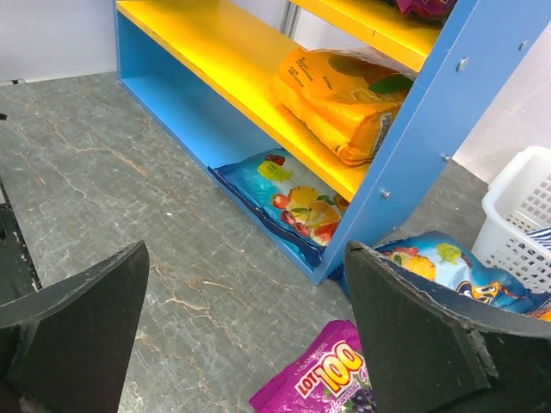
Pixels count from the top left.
In what sideways direction, relative to this photo, does the orange bag at (341,92) have to be moved to line up with the gripper?
(1) right
(2) left
Answer: (2)
Say whether the glossy purple grape-printed pouch at (320,385) appears up or down from the orange bag at (341,92) in the image.
(1) up
(2) down
Answer: (2)
To bring the glossy purple grape-printed pouch at (320,385) into line with the stationary gripper, toward which side of the picture should it be moved?
(1) right
(2) left
Answer: (2)
